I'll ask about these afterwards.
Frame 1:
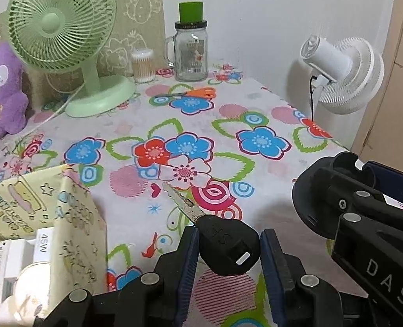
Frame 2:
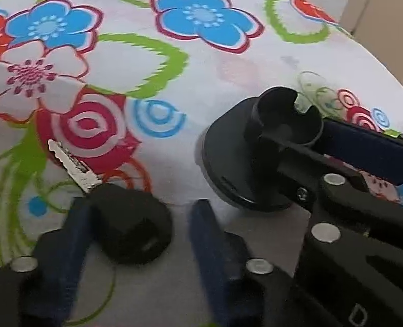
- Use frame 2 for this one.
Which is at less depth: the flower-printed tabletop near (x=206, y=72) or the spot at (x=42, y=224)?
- The spot at (x=42, y=224)
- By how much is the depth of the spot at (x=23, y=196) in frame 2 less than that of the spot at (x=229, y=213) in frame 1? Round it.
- 15 cm
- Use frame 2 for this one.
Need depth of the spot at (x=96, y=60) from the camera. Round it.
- ~17 cm
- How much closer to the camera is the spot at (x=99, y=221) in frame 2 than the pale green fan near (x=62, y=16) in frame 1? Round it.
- 17 cm
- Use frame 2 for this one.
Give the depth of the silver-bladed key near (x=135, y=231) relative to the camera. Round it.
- ~11 cm
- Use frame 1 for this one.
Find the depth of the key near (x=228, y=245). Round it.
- ~11 cm
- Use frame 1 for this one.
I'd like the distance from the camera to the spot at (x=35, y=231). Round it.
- ~22 cm
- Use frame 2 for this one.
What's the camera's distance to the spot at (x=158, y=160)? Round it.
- ~14 cm
